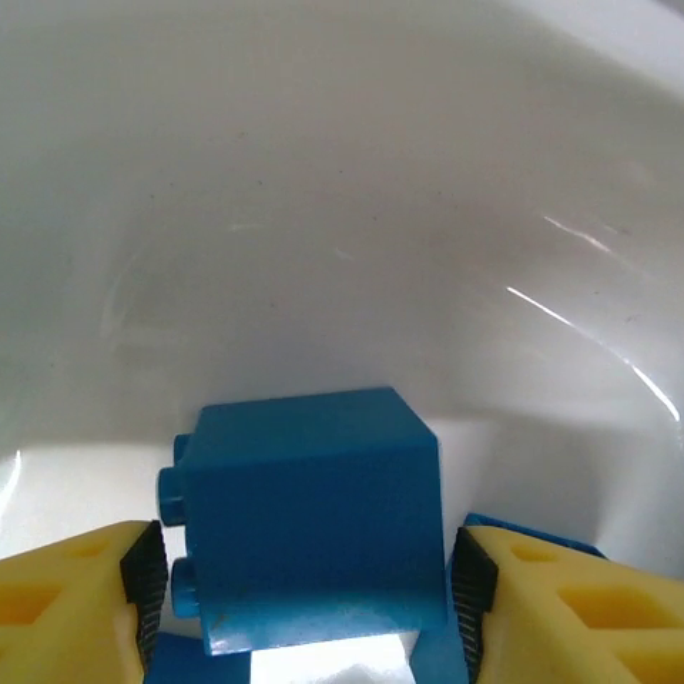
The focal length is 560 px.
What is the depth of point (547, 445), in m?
0.12
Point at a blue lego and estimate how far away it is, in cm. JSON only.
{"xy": [304, 498], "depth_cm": 8.3}
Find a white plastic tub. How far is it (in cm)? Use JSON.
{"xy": [141, 213], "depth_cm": 10.0}
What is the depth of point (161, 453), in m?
0.11
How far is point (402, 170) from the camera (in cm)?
10.5
